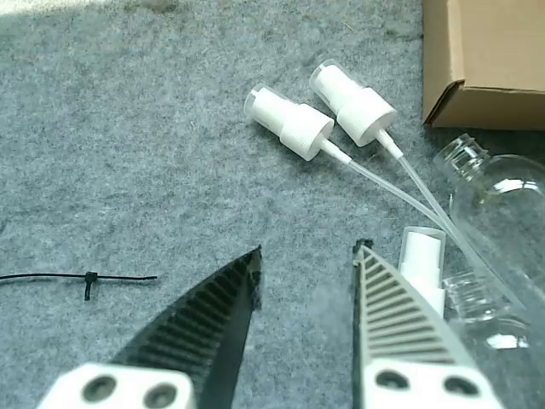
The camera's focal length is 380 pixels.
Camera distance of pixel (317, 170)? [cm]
About 19.4 centimetres
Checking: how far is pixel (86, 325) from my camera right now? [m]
About 0.195 metres
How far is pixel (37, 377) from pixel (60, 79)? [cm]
About 16.3 centimetres
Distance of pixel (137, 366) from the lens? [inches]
About 3.2 inches
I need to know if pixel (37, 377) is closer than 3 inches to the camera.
No
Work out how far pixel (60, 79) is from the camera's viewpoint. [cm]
About 22.4 centimetres
